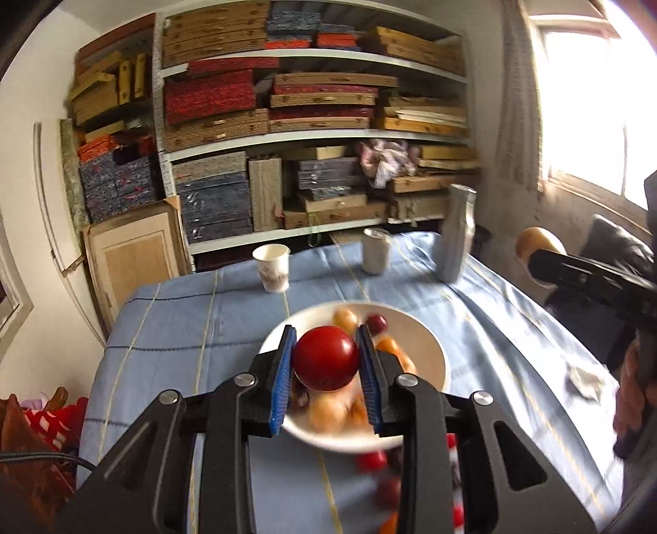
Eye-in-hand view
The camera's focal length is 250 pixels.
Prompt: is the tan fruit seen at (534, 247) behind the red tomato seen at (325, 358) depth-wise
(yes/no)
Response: Yes

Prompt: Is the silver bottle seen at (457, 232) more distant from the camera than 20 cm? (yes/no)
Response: Yes

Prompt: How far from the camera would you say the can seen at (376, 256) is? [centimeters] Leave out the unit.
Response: 53.9

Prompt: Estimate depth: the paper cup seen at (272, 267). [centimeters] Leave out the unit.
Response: 48.4

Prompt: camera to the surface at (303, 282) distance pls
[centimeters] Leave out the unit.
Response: 55.1

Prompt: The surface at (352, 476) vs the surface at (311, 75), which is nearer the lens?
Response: surface at (352, 476)

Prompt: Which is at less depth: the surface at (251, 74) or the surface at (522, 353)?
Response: surface at (522, 353)

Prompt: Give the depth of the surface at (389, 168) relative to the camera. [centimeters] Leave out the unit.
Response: 124.4

